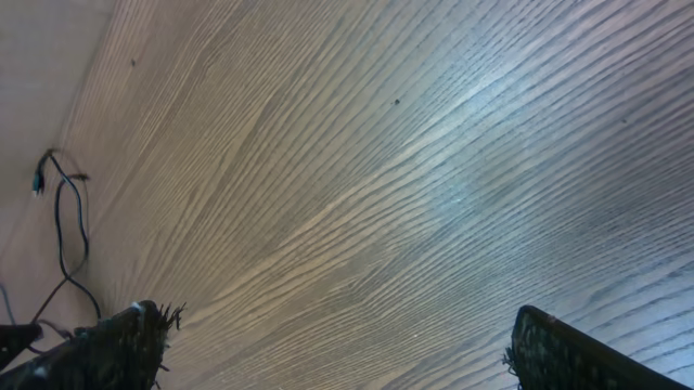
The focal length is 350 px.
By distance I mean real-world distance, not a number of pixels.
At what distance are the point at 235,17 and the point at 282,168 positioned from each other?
160 millimetres

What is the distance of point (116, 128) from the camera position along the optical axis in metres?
0.486

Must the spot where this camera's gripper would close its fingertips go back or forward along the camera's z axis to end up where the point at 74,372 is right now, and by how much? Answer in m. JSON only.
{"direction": "back", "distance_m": 0.030}

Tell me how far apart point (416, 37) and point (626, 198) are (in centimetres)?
18.3

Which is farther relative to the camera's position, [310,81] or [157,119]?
[157,119]

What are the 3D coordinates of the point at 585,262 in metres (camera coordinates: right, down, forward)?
(0.167, 0.048, 0.242)

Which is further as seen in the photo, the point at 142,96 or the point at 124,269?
the point at 124,269

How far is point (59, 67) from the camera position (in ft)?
1.554

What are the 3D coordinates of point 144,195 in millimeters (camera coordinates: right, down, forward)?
(-273, 3, 479)

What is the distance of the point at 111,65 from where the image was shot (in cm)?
46.8

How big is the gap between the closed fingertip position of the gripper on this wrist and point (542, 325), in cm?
4.8

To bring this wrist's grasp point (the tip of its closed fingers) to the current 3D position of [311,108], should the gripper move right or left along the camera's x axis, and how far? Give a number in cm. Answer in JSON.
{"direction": "left", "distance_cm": 3.0}

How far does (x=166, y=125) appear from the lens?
43.3 cm

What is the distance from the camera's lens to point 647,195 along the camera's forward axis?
0.219 metres

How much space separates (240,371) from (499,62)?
1.449ft

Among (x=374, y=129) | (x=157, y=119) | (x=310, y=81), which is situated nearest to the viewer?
(x=374, y=129)

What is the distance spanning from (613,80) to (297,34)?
0.811ft

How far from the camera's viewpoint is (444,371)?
307 millimetres

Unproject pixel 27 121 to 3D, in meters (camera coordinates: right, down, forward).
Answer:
(-0.472, -0.107, 0.520)

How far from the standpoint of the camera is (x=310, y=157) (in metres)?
0.338

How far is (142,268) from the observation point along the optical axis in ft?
1.675

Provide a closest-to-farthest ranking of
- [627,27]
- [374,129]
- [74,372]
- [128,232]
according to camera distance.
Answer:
[74,372]
[627,27]
[374,129]
[128,232]

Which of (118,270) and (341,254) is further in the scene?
(118,270)

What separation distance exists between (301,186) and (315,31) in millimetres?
143

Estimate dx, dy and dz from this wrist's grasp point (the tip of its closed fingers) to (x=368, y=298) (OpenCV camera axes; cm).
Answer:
(2.3, 6.4, 23.7)

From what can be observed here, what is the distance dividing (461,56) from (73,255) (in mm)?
695

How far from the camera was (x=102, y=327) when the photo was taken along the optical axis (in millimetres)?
75
